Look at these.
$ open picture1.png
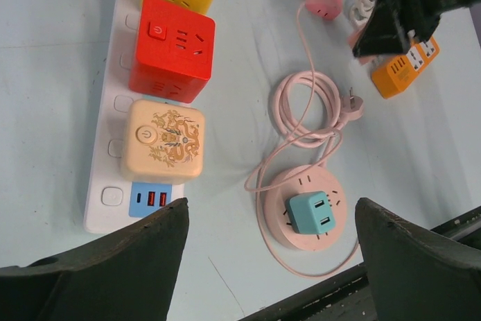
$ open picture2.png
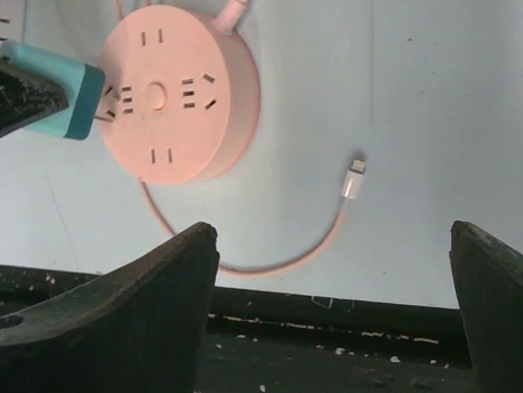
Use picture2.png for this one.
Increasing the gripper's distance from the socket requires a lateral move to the right.
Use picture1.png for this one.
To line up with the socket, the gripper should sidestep right.
